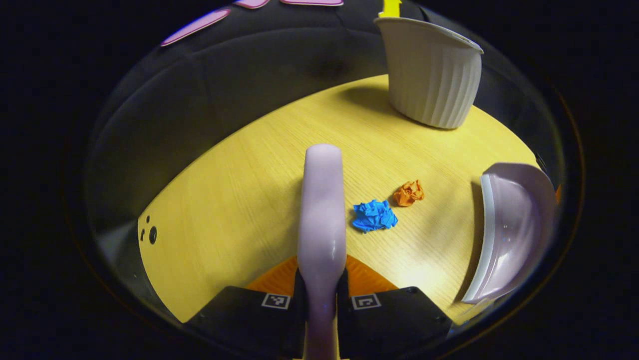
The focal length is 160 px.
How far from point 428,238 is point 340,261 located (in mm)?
127

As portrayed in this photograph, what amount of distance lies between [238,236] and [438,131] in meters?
0.406

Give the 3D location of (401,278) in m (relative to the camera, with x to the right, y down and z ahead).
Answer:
(0.091, 0.119, 0.128)

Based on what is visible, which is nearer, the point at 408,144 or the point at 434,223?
the point at 434,223

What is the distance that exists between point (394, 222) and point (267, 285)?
0.143m

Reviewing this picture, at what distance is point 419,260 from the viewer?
5.35 inches

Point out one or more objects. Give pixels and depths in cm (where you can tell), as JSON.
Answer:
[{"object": "tabletop", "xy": [239, 189]}, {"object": "broom", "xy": [324, 210], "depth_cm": 11.8}]

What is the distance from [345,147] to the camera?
240mm

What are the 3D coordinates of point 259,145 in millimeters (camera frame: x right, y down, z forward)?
(-106, -76, 264)

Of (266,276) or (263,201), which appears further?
(263,201)

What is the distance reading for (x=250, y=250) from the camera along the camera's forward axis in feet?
0.558

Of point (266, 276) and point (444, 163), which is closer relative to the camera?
point (266, 276)

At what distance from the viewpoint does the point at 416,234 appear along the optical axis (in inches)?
6.09

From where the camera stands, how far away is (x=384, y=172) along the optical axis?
20.7 cm

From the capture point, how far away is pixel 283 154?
0.247 meters

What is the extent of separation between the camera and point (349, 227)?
17.3 cm

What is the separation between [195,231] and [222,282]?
0.339 ft

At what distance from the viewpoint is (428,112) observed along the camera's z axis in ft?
0.717
